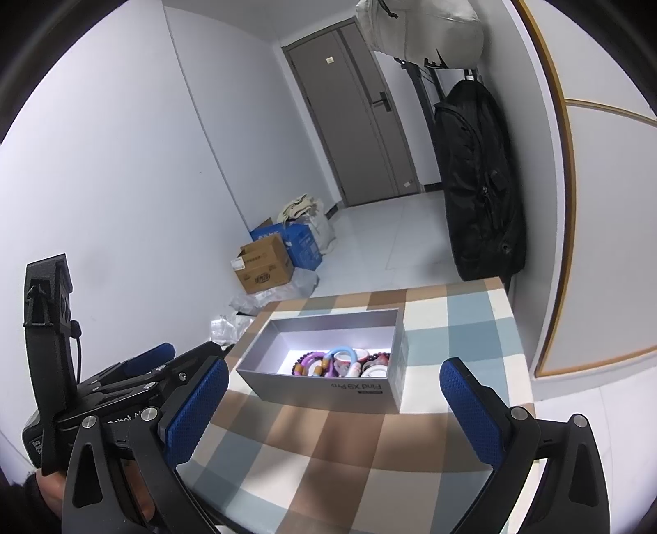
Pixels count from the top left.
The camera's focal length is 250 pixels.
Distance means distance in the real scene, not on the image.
A straight line from pixel (182, 252) to pixel (393, 197) would be 2.13 m long.
From pixel (259, 308) to pixel (390, 201) it is 1.80 m.
In the depth comparison of pixel (259, 308) and pixel (393, 197), the closer one is pixel (259, 308).
The distance separating pixel (332, 201) and pixel (498, 204) is roughly 2.41 m.
The camera is separated from pixel (498, 204) by 0.39 m.
